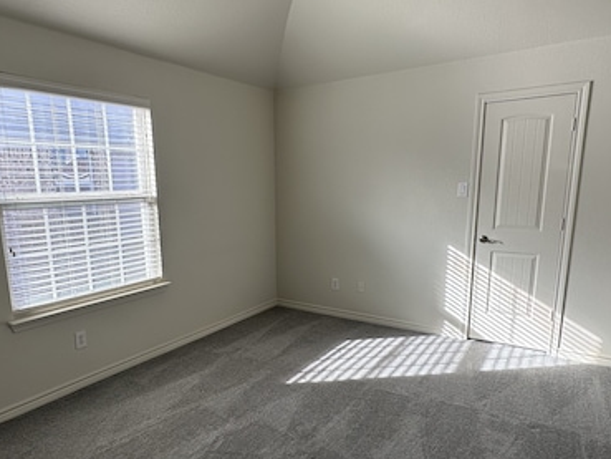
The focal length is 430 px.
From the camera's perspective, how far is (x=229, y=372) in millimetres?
3095

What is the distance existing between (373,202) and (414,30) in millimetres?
1454

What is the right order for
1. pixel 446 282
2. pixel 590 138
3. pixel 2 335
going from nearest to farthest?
pixel 2 335 < pixel 590 138 < pixel 446 282

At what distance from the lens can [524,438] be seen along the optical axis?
2.36 meters

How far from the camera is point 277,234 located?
4.76 m

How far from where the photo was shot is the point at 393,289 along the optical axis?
4160 millimetres

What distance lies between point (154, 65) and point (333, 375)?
8.77ft

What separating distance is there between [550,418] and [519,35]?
8.54 ft

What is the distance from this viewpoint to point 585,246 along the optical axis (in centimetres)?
335

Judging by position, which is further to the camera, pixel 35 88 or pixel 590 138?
pixel 590 138

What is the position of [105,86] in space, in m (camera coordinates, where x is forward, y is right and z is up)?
(2.90, -1.38, 0.95)

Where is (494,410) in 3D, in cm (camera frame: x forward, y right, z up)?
(265, 115, -113)

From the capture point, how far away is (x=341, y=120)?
13.9ft

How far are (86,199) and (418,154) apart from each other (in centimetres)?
273

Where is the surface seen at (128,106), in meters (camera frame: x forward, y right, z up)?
(3.08, -1.29, 0.87)

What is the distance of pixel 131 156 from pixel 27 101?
778mm

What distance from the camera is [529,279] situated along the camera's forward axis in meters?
3.57

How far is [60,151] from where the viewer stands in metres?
2.66

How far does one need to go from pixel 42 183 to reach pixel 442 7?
2904 mm

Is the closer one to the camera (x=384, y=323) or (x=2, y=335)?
(x=2, y=335)

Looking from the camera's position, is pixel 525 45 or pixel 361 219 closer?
pixel 525 45

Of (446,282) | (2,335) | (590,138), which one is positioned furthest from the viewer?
(446,282)

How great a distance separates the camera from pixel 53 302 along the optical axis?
2.64 metres
